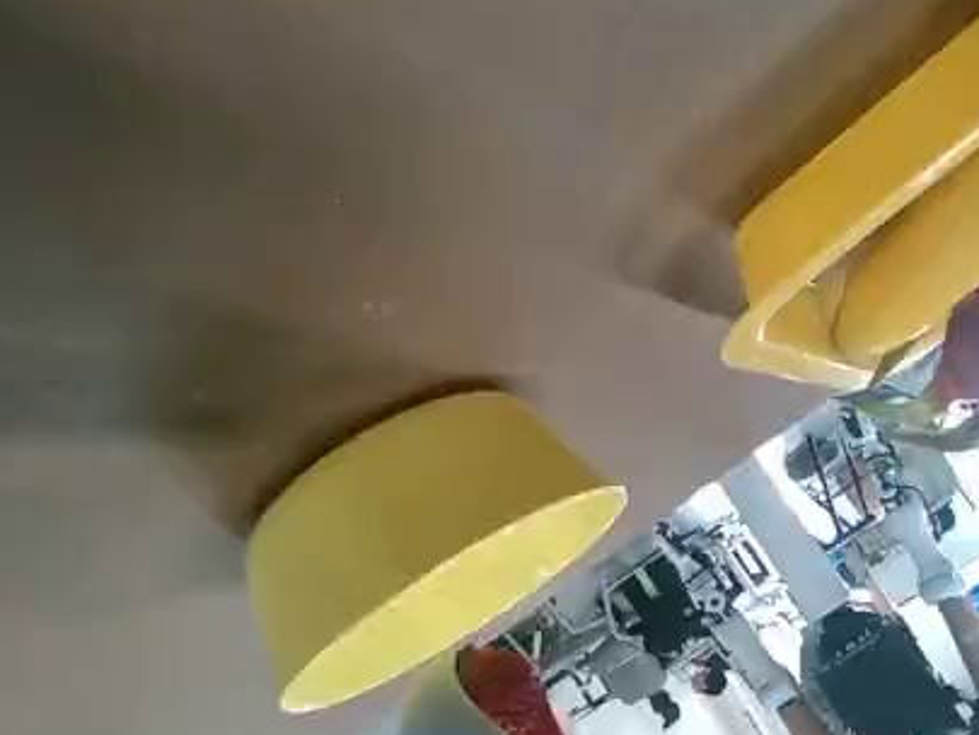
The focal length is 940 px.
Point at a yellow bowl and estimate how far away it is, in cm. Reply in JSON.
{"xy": [416, 537], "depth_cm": 22.9}
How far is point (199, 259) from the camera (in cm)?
15.6
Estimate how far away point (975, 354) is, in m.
0.36
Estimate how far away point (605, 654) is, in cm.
578.7
